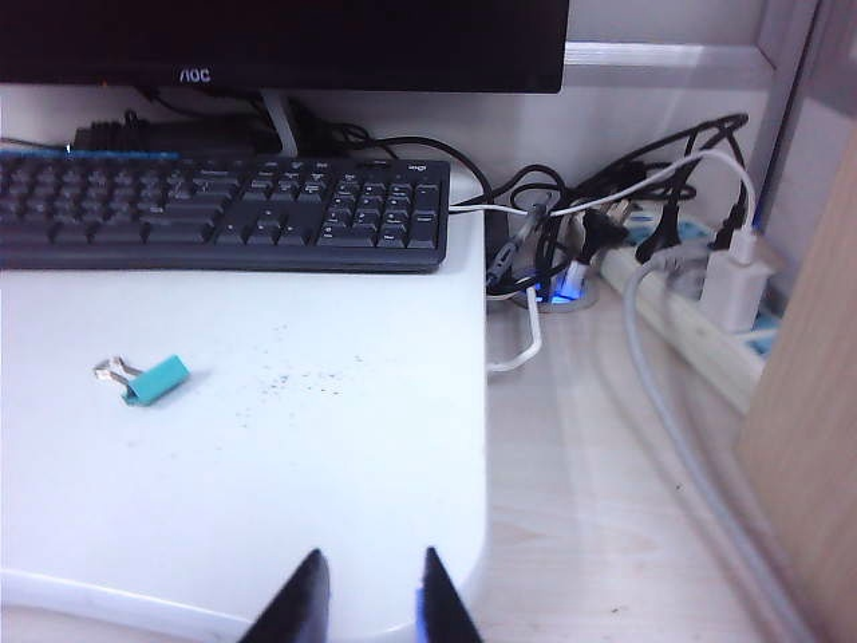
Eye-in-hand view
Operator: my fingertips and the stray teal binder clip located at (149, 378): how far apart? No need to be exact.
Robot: about 216 millimetres
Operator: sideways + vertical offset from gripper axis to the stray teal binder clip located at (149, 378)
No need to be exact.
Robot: 124 millimetres left and 85 millimetres down
